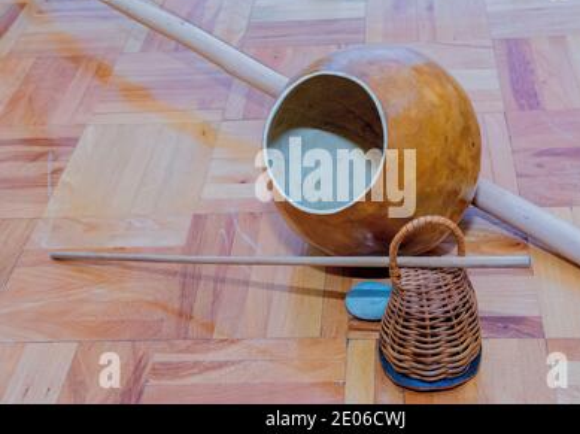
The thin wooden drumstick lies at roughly 1.1 m from the camera.
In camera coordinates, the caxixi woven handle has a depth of 1.0 m.
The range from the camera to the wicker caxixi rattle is 1.1 m.
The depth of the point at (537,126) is 1.4 m.
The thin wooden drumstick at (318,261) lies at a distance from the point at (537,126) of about 0.4 m.
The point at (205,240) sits 1.3 m from the camera.
